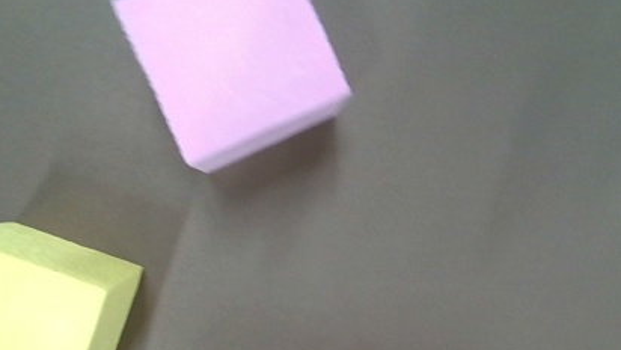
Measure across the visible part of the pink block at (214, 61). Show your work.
Real size ≈ 6.1 cm
Endpoints: (153, 90), (316, 16)
Apparent size = √((316 − 153)² + (90 − 16)²) = 179 px
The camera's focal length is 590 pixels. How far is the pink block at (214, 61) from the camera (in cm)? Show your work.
Depth = focal length × real size / apparent size = 590 × 6.1 / 179 = 20.1 cm
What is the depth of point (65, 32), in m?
0.247
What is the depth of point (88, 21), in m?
0.247
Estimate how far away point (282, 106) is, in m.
0.200
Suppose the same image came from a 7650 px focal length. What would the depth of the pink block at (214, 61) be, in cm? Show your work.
Depth = focal length × real size / apparent size = 7650 × 6.1 / 179 = 260.7 cm
